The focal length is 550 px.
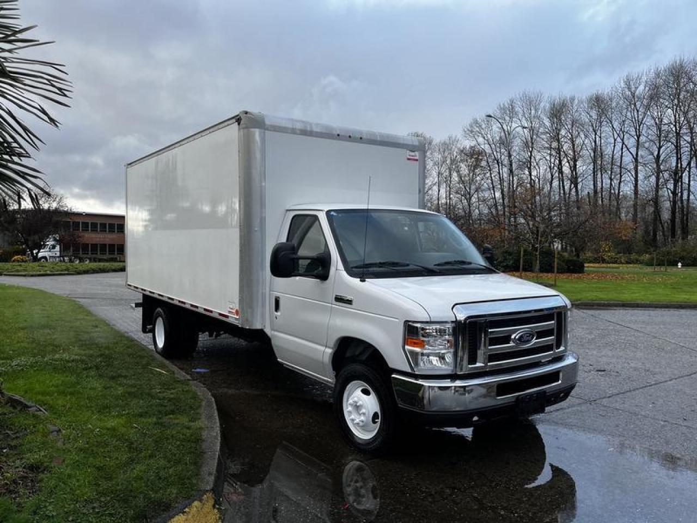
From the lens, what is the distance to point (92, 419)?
193 inches

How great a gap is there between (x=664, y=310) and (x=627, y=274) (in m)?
14.6

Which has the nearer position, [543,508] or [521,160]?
[543,508]

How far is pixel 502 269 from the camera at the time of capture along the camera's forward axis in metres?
26.3

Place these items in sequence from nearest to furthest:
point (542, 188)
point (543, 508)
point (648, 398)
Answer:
point (543, 508) < point (648, 398) < point (542, 188)

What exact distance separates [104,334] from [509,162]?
54278 millimetres

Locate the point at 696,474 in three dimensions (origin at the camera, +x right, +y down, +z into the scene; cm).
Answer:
(278, 170, 440)

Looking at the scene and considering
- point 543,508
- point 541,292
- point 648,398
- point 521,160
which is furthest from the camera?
point 521,160

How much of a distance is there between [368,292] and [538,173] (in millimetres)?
54275

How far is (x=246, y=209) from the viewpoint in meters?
5.66

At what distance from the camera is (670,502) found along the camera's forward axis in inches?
154

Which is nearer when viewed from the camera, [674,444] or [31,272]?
[674,444]

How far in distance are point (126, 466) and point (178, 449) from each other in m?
0.47

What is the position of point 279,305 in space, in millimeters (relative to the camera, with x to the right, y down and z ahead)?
(-711, 452, 5676)

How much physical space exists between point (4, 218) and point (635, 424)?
6.03m

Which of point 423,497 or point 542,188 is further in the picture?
point 542,188

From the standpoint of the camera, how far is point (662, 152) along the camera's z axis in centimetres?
5519

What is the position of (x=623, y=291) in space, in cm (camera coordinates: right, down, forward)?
(914, 99, 1827)

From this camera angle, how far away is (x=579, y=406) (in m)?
6.17

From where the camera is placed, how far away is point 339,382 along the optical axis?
16.0ft

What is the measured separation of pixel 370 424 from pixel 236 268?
2261 mm

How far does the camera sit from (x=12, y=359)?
7.06 meters

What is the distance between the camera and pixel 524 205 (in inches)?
975
